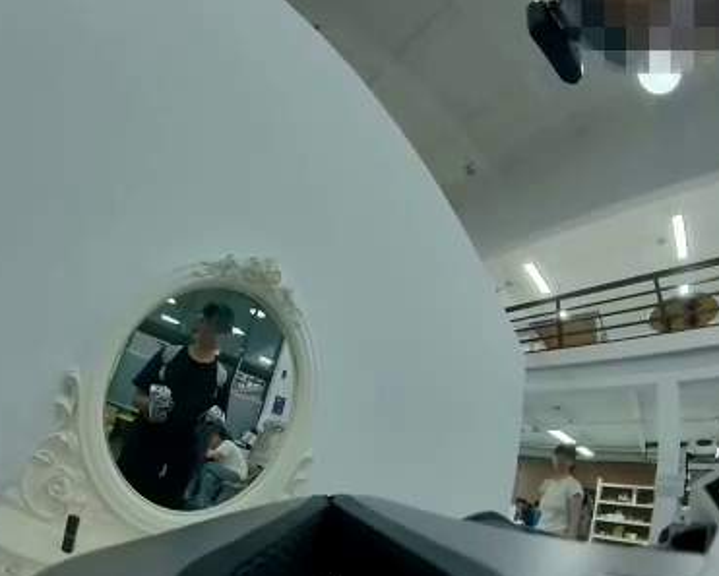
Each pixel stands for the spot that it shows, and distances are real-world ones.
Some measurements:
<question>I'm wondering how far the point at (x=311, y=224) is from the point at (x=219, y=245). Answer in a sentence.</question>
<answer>The distance of the point at (x=219, y=245) from the point at (x=311, y=224) is about 31.7 centimeters.</answer>
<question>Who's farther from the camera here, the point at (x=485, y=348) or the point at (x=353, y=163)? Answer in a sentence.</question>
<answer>Of the point at (x=485, y=348) and the point at (x=353, y=163), the one farther from the camera is the point at (x=485, y=348).</answer>
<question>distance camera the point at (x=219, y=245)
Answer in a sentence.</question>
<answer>The camera depth at the point at (x=219, y=245) is 71.8 centimeters.</answer>
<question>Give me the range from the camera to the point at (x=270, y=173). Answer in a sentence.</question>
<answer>The point at (x=270, y=173) lies at roughly 90.1 centimeters from the camera.</answer>
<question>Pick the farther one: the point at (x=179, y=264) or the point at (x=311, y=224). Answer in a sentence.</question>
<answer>Ranking the point at (x=179, y=264) and the point at (x=311, y=224) by depth, the farther comes out as the point at (x=311, y=224).</answer>
